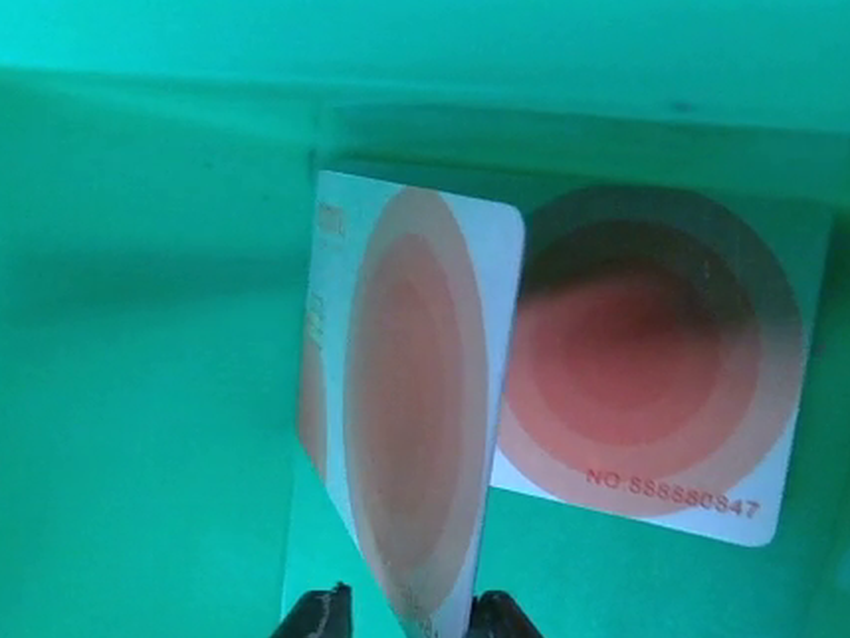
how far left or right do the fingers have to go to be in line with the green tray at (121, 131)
left by 3.8 centimeters

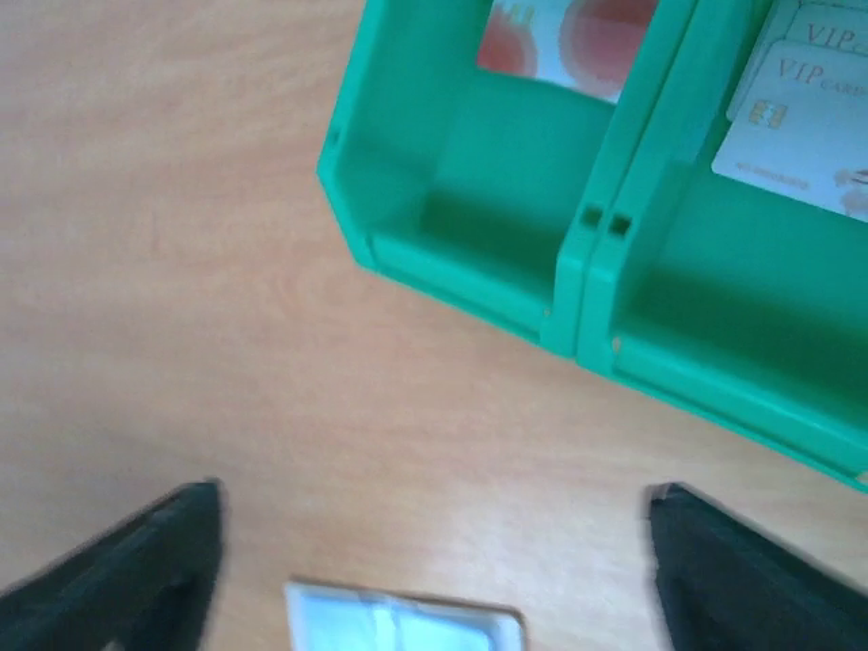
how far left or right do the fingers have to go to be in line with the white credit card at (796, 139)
right by 14.1 centimeters

